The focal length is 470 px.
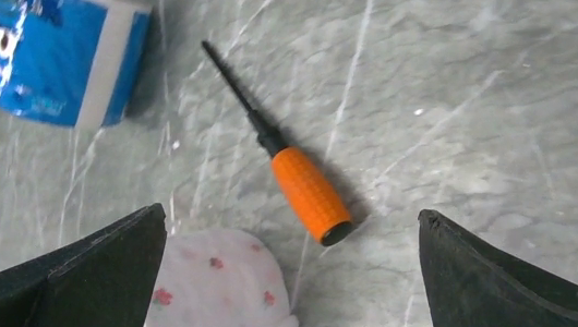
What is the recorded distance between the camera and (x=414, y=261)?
262 mm

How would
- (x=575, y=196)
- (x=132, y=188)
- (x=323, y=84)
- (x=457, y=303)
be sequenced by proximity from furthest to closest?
(x=132, y=188), (x=323, y=84), (x=575, y=196), (x=457, y=303)

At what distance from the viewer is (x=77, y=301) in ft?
0.316

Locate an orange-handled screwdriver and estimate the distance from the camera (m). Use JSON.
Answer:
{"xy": [293, 171], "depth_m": 0.285}

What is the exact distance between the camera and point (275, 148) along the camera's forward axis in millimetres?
302

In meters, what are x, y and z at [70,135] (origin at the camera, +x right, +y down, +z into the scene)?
(-0.217, -0.028, 0.476)

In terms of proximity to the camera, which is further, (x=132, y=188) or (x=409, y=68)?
(x=132, y=188)

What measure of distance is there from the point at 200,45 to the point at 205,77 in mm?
27

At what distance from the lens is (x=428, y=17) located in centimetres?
25.8

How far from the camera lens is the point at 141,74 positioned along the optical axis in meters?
0.409

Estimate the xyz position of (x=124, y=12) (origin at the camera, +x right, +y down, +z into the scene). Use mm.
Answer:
(-119, -110, 345)

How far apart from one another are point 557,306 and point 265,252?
0.842ft

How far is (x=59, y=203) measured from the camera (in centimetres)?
48.9

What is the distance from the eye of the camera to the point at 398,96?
0.881 feet

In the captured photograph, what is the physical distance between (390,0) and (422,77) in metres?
0.051

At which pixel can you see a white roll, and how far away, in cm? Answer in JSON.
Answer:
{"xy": [212, 317], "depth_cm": 25.8}

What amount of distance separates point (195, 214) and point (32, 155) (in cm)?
26.3

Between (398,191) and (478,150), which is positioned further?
(398,191)

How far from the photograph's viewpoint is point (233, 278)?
0.285 metres
